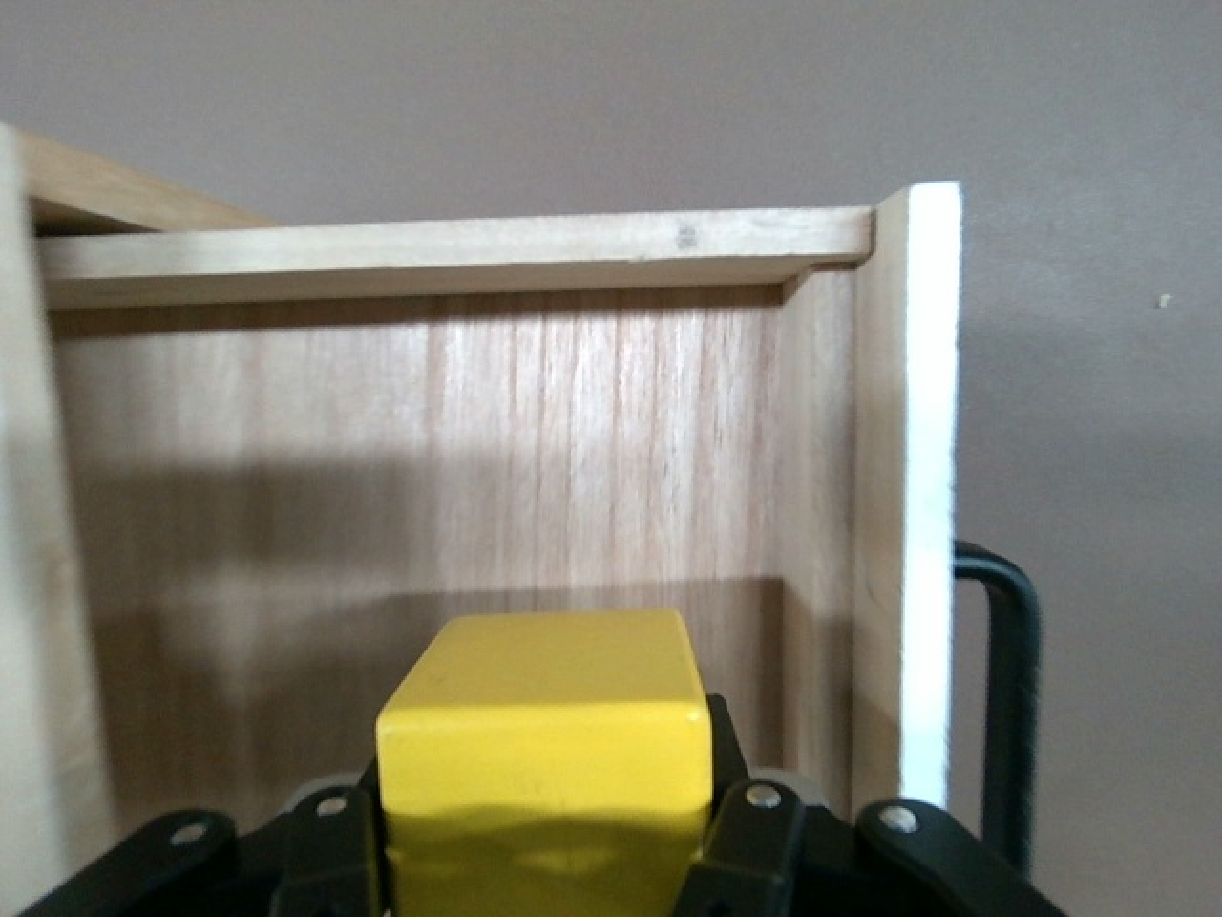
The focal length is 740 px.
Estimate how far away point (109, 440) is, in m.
0.198
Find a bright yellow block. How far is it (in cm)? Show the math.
Location: (545, 740)
Edges: (379, 763), (711, 763)
Apparent size = 711 - 379 = 332 px
Real size ≈ 5.0 cm
Distance from the camera = focal length × real size / apparent size = 740 × 5.0 / 332 = 11.1 cm
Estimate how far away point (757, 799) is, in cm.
11.4
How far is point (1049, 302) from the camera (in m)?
0.299
